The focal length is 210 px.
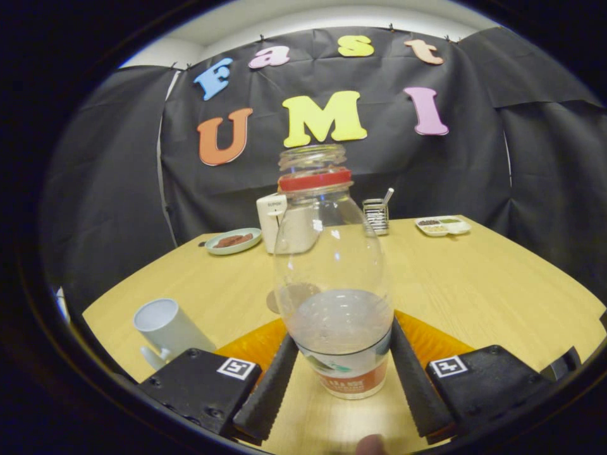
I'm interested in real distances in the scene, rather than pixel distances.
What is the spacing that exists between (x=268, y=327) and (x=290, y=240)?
76 mm

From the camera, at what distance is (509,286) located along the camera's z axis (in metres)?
0.197

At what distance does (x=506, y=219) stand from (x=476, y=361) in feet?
3.326

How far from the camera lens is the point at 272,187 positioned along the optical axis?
85.3cm

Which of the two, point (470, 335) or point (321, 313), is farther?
point (470, 335)

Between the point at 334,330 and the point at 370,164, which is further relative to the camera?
the point at 370,164

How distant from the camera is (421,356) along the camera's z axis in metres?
0.071

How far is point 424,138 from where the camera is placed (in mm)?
644

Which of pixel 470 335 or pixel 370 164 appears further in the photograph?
pixel 370 164

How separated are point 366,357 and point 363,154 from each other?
777 mm

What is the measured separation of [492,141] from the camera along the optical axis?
54.0 centimetres

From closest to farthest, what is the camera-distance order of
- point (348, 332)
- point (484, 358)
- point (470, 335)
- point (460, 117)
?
point (484, 358) < point (348, 332) < point (470, 335) < point (460, 117)

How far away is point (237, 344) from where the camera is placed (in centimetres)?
10.1

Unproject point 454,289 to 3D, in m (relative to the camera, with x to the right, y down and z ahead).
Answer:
(0.235, 0.114, 0.251)

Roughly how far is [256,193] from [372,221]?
53.9 centimetres

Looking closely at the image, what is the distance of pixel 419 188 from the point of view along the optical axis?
2.302 feet

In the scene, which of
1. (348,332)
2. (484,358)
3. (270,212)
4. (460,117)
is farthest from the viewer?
(460,117)

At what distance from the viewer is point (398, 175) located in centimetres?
71.1

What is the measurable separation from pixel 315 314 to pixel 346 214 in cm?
5.7

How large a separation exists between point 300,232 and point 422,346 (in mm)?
95

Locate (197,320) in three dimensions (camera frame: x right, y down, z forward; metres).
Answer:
(-0.201, 0.186, 0.305)

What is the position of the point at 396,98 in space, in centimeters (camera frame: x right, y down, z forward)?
(34.9, -63.0, 64.3)

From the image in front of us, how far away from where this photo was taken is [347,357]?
0.303ft
